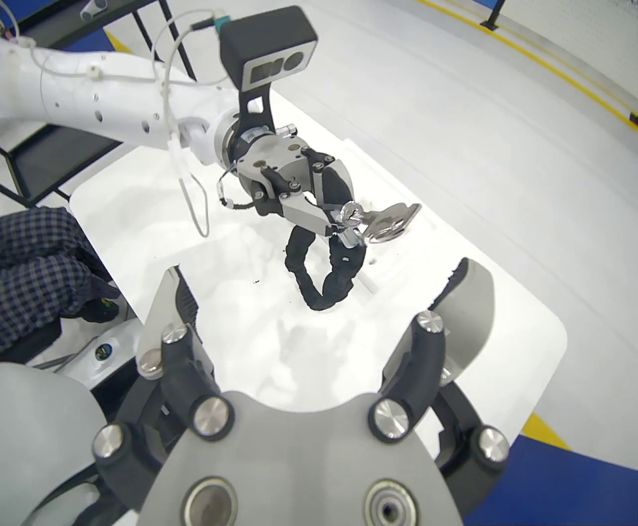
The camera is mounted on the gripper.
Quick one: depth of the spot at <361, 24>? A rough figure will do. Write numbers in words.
One hundred seventy-nine centimetres.
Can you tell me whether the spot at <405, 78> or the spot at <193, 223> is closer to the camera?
The spot at <193, 223>.
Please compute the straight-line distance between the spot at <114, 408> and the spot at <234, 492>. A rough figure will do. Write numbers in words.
Eighty-eight centimetres.
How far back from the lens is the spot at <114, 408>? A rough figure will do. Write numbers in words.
Sixty-three centimetres.
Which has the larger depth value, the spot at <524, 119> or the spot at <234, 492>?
The spot at <524, 119>.
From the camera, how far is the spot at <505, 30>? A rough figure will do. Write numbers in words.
One hundred eighty-two centimetres.
